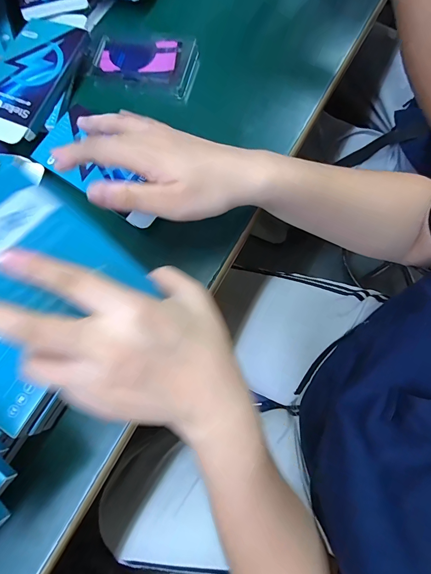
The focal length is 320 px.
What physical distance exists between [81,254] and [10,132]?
8.58 inches

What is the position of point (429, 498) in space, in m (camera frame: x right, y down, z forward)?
(0.130, 0.128, 0.191)

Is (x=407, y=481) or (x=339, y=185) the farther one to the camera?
(x=339, y=185)

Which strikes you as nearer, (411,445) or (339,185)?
(411,445)

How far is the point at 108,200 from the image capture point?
0.226 meters

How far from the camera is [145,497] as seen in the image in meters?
0.485

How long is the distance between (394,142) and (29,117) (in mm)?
520

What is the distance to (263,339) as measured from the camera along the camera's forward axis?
1.651 feet

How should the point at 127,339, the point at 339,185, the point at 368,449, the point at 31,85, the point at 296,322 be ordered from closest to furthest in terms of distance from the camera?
the point at 127,339, the point at 368,449, the point at 339,185, the point at 31,85, the point at 296,322

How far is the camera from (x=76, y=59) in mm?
357

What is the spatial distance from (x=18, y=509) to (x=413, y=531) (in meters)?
0.290

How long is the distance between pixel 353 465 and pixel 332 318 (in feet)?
0.835

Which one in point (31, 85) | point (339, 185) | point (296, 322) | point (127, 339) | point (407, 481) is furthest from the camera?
point (296, 322)

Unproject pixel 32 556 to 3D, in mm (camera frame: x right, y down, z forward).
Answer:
(-143, 210, 247)

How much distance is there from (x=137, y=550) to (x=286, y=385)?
0.313 m

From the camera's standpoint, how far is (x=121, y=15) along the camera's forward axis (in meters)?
0.423

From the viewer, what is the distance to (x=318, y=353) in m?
0.478

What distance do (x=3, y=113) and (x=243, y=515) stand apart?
0.430 metres

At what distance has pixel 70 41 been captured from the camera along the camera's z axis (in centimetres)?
35.4

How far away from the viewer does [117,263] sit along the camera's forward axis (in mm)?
220

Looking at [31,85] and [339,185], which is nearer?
[339,185]

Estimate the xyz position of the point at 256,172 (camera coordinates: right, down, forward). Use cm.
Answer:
(3.2, -9.0, 24.7)

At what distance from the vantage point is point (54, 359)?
0.577ft
